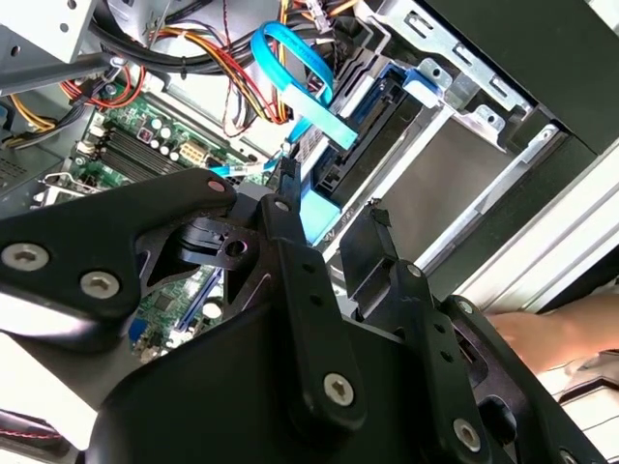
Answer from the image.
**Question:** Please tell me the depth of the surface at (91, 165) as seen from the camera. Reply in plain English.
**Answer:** The camera sees the surface at (91, 165) at a depth of 339 mm.

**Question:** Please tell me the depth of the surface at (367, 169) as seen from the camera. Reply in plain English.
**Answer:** The camera sees the surface at (367, 169) at a depth of 200 mm.

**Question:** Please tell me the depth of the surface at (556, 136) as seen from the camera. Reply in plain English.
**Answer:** The camera sees the surface at (556, 136) at a depth of 177 mm.

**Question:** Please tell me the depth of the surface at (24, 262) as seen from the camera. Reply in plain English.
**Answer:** The camera sees the surface at (24, 262) at a depth of 61 mm.

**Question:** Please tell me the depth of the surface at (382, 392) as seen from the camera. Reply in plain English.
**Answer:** The camera sees the surface at (382, 392) at a depth of 75 mm.

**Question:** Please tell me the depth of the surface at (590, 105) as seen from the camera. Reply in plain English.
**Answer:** The camera sees the surface at (590, 105) at a depth of 166 mm.

